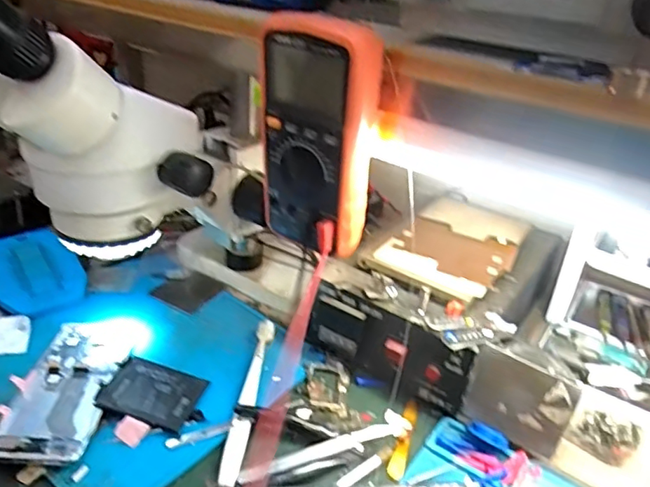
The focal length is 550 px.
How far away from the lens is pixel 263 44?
0.396m

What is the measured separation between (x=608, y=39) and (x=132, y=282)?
20.05 inches

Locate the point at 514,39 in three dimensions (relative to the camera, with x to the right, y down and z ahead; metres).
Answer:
(0.125, -0.135, 0.366)

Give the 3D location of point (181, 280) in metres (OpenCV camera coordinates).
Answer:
(-0.165, 0.043, 0.633)

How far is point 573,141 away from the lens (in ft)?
2.056

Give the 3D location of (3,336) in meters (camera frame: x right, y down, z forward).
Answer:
(-0.305, 0.088, 0.519)

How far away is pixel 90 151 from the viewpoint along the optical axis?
15.15 inches

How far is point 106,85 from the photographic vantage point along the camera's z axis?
368 mm

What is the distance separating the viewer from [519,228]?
1.953 ft

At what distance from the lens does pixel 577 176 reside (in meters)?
0.622

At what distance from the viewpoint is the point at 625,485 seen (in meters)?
0.448

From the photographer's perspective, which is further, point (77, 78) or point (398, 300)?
point (398, 300)

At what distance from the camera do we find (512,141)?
25.83 inches

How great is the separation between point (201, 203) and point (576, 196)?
41.1 cm

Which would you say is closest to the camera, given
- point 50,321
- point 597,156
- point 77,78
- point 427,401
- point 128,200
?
point 77,78

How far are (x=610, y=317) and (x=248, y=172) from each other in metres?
0.418

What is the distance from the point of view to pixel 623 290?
2.195 feet

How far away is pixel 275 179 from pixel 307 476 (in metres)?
0.233

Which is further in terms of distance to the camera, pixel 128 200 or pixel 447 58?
pixel 128 200

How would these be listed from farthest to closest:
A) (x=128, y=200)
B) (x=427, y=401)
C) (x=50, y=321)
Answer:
(x=50, y=321) → (x=427, y=401) → (x=128, y=200)

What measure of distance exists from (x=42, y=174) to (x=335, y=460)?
1.031 feet

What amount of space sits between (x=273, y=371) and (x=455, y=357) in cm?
16.6

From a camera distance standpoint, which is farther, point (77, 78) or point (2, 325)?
point (2, 325)
